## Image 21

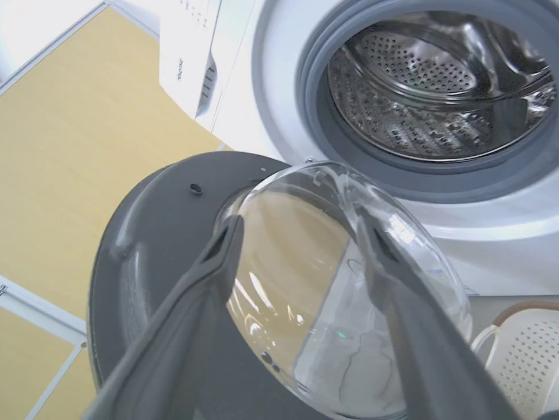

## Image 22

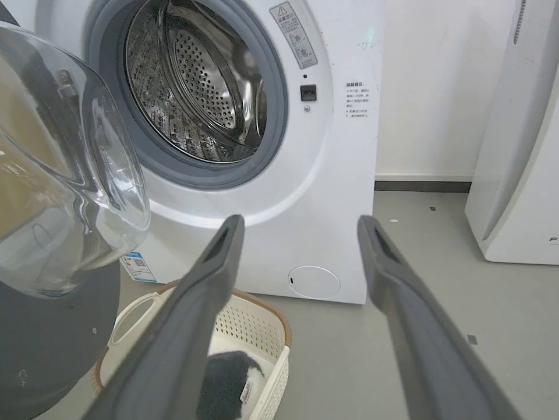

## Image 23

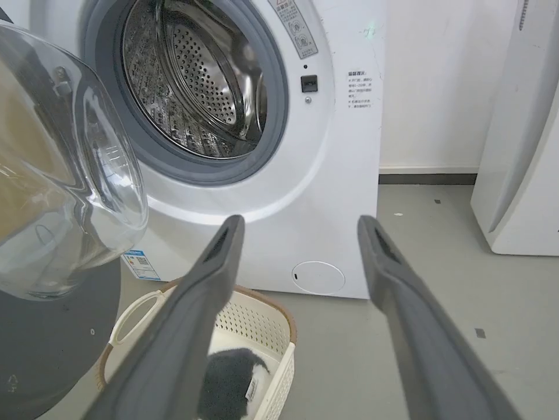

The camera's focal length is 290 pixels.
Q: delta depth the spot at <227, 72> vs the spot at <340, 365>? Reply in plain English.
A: 22.7 cm.
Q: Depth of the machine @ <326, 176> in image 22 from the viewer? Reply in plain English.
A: The depth is 44.9 cm.
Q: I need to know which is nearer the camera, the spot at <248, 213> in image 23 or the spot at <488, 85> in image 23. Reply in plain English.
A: That's the spot at <248, 213> in image 23.
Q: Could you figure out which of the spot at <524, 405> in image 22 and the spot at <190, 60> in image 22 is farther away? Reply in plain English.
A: It's the spot at <190, 60> in image 22.
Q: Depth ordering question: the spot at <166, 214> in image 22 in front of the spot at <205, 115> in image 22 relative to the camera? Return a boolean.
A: true
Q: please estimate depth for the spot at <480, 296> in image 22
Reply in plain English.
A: 62.2 cm, roughly.
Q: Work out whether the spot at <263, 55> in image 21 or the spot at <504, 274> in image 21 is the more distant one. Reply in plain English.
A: The spot at <504, 274> in image 21 is more distant.
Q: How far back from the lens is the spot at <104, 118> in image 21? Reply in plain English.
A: Maybe 105.5 cm.
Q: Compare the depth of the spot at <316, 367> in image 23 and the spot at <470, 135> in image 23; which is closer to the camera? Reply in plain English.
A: The spot at <316, 367> in image 23 is closest.
